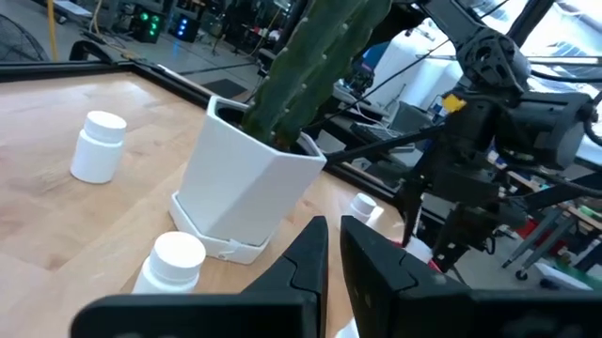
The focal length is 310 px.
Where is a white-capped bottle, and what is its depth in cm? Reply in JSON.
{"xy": [170, 270], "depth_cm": 20.2}
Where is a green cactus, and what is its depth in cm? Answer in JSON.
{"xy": [333, 32], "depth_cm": 27.1}
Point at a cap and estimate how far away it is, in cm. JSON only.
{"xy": [364, 205], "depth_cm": 50.1}
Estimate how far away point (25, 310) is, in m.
0.201
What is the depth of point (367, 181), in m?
0.812
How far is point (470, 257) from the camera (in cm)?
328.9
